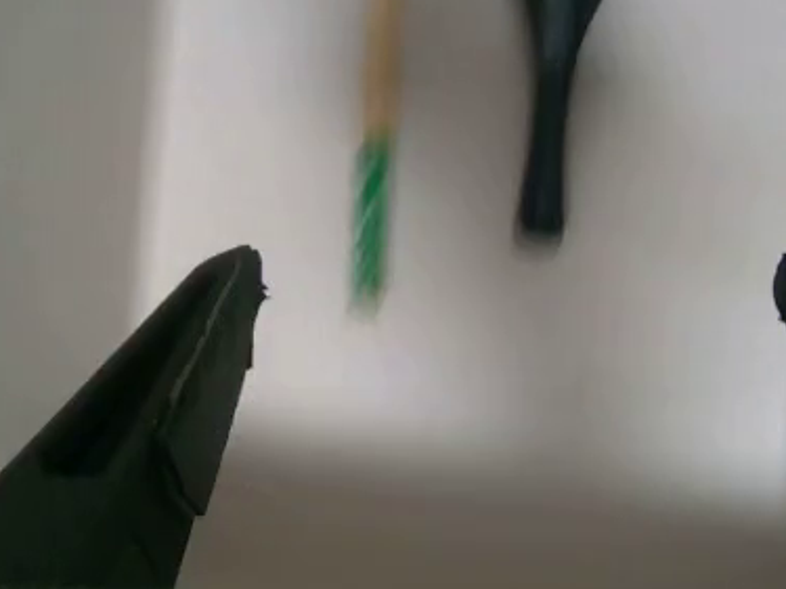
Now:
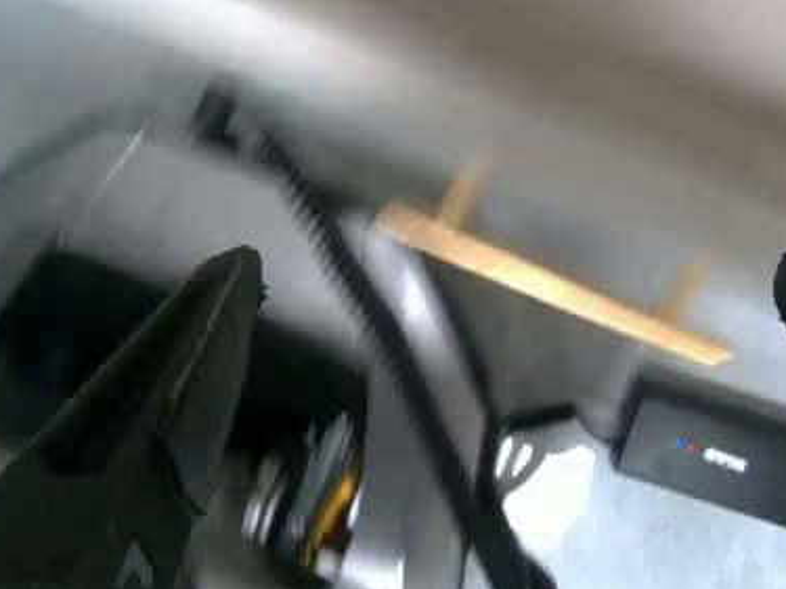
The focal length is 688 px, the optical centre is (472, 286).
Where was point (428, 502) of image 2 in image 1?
out of view
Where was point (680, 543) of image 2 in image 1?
out of view
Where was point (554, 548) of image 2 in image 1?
out of view
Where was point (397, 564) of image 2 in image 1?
out of view
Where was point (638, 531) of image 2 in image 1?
out of view
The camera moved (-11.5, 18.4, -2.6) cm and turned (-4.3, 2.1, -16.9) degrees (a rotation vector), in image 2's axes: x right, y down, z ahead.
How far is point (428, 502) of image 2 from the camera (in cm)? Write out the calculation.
In image 1: out of view, so can't triangulate
Depth ≈ 47.2 cm
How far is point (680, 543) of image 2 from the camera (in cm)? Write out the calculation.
In image 1: out of view, so can't triangulate
Depth ≈ 66.1 cm
